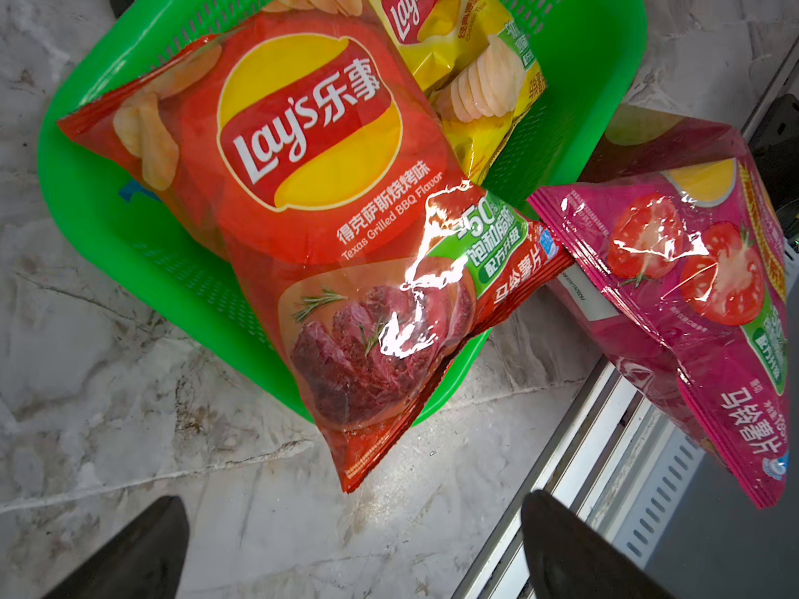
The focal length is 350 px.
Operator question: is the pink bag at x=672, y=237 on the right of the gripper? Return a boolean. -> true
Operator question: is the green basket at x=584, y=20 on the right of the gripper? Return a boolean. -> true
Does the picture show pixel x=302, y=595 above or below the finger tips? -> Pixel x=302, y=595 appears below the finger tips in the picture.
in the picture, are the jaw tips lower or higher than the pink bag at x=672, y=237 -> In the picture, the jaw tips appear lower than the pink bag at x=672, y=237.
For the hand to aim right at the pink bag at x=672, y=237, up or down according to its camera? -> Nudge it up.
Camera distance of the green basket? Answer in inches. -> I'd estimate 10.8 inches.
